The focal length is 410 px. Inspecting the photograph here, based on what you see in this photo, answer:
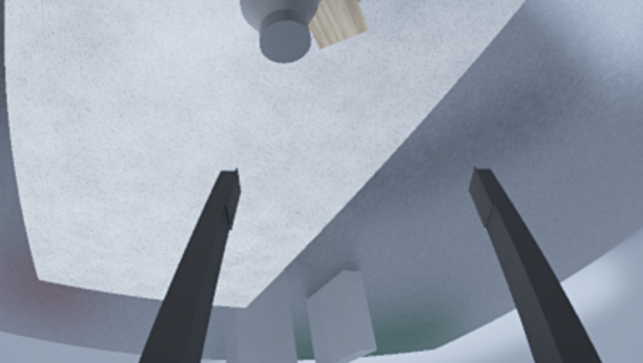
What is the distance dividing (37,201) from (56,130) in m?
0.186

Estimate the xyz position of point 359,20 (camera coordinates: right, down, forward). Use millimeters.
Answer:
(34, -139, 338)

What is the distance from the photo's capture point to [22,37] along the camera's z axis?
0.329 metres

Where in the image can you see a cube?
[335, 9]

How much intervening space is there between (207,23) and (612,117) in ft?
6.920

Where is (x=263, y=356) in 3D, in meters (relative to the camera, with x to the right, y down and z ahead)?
(-0.286, 0.872, 1.914)

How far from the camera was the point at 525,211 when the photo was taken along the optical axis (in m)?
2.377

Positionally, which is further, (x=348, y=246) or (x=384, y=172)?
(x=348, y=246)

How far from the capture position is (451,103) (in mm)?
1484

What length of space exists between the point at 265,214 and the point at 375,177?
1190mm

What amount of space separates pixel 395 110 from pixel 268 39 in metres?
0.312

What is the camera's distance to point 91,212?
1.933 ft

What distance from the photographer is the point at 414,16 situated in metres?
0.395

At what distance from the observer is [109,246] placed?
0.680 metres

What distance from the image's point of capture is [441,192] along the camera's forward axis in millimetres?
2001

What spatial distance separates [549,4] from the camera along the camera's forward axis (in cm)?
115.4
